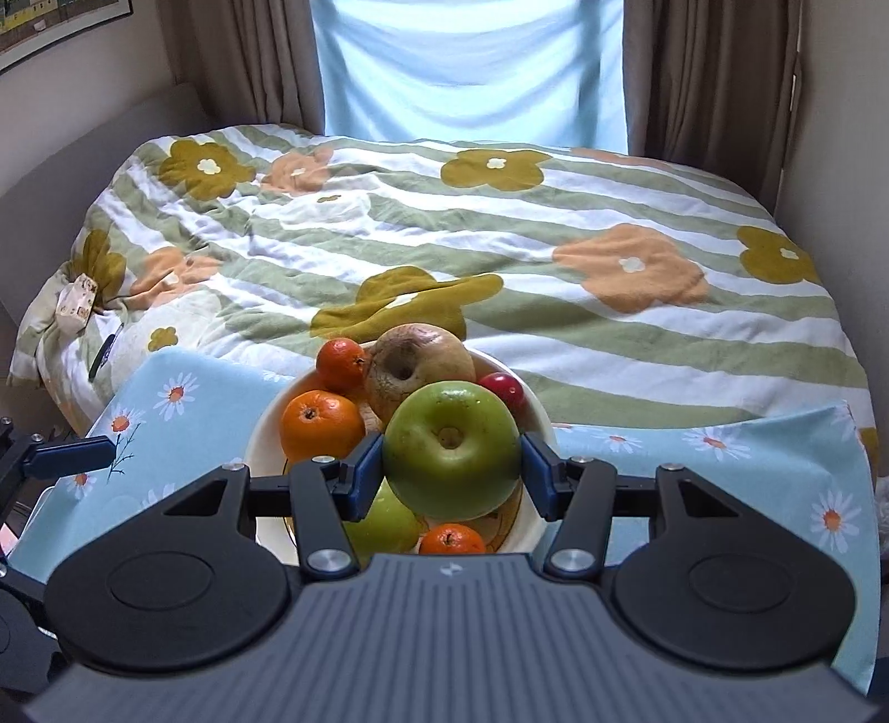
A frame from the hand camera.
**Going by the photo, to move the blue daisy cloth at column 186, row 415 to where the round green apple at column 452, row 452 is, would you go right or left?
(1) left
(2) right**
(2)

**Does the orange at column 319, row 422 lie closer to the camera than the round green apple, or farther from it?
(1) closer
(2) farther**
(2)

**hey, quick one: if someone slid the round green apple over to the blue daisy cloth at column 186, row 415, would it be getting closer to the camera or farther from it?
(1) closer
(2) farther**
(2)

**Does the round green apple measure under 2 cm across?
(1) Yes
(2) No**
(2)

